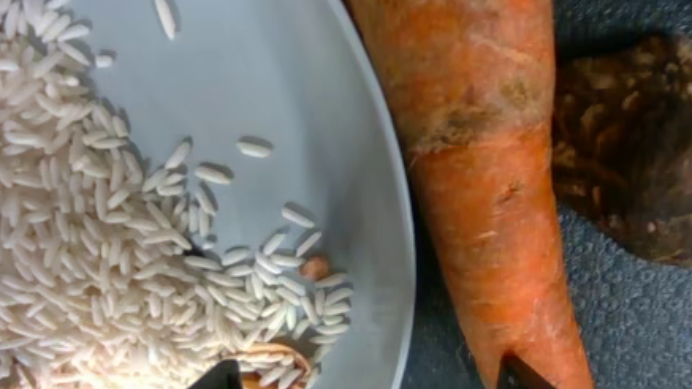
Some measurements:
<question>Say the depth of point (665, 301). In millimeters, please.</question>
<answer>Approx. 105 millimeters</answer>
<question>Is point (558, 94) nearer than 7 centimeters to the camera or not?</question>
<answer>No</answer>
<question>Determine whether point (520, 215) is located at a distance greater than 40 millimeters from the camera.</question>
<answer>Yes</answer>
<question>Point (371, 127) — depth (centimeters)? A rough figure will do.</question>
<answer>Approx. 9 centimeters</answer>
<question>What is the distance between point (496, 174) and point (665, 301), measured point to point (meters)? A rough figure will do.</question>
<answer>Approx. 0.06 meters</answer>
